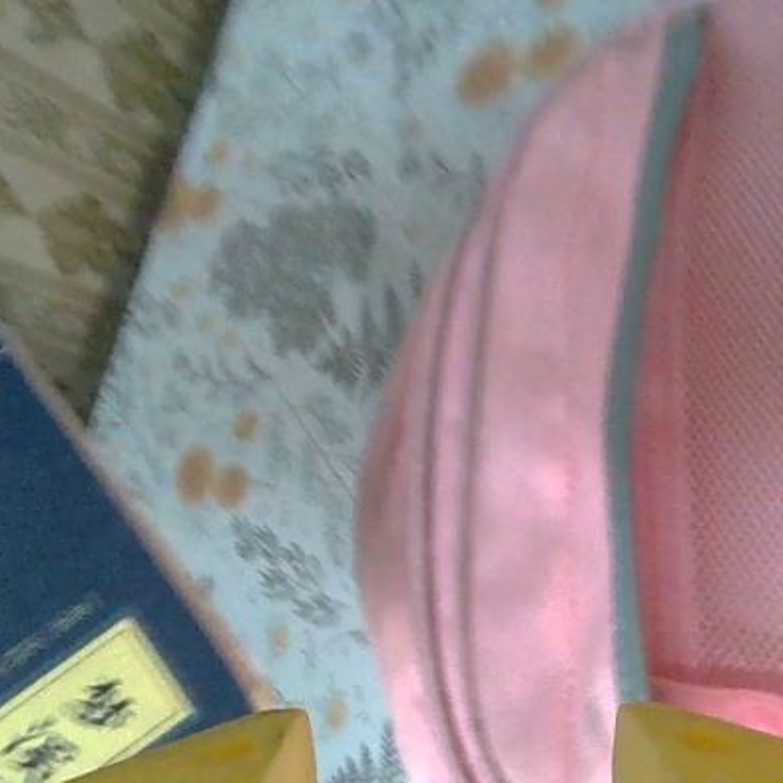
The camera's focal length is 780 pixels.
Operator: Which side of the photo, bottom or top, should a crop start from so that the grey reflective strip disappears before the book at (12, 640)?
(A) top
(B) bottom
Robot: A
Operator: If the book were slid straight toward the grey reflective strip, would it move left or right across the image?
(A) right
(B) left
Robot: A
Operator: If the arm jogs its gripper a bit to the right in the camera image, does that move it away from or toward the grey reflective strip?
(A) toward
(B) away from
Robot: A
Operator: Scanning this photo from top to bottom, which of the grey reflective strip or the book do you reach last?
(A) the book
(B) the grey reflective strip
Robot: A
